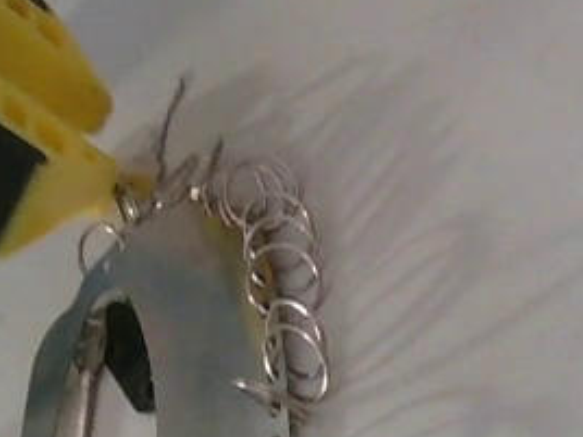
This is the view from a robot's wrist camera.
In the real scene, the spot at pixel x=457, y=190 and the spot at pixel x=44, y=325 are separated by 18.0 centimetres, point to point.
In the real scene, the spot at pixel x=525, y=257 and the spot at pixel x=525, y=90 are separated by 4.6 centimetres, point to point.
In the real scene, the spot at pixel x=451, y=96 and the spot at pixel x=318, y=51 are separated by 6.0 centimetres, point to point.
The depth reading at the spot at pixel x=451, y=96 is 23.4 centimetres.
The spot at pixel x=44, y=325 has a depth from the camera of 32.8 centimetres.
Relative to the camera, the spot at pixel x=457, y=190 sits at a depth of 22.1 centimetres.
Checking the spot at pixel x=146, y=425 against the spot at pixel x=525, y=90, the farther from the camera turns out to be the spot at pixel x=146, y=425.
